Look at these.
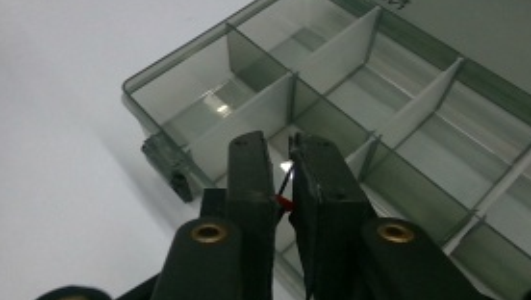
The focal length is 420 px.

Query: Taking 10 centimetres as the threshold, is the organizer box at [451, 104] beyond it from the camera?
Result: yes
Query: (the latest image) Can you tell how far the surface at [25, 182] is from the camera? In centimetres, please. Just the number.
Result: 20.9
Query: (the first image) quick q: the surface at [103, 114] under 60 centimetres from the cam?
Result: yes
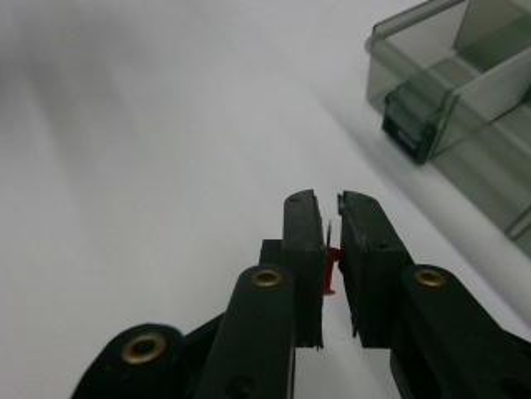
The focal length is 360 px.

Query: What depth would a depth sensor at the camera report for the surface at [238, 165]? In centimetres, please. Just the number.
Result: 17.5
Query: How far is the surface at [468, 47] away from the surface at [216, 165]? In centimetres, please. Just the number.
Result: 14.6
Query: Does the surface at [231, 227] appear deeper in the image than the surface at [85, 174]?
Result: no
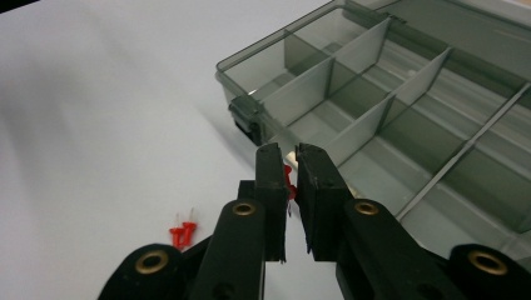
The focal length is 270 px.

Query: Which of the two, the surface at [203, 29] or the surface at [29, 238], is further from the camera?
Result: surface at [203, 29]
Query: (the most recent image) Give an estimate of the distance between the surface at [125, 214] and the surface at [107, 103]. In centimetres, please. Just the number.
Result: 11.2
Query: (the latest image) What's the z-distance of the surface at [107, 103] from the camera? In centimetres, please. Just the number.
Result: 23.4
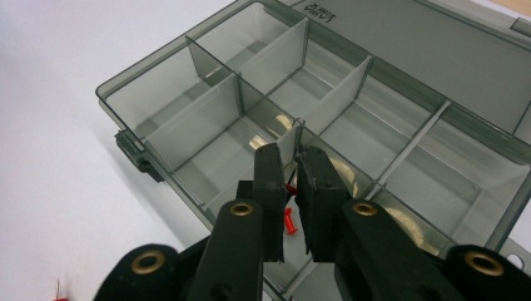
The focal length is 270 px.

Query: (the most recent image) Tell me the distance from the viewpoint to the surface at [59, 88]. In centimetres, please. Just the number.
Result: 20.8
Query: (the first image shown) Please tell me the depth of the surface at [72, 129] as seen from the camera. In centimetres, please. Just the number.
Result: 22.7
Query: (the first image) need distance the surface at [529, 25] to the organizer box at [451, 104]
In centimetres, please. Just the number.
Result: 8.5
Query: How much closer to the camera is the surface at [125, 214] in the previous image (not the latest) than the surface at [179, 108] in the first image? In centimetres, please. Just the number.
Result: 5.4
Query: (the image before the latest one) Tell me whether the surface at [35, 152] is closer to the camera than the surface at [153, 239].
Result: no
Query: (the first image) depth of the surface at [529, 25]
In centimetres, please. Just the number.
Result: 26.0
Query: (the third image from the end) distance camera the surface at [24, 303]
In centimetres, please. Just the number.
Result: 15.4
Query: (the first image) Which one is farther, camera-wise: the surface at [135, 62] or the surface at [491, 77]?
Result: surface at [135, 62]
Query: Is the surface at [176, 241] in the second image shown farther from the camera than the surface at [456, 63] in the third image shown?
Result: no
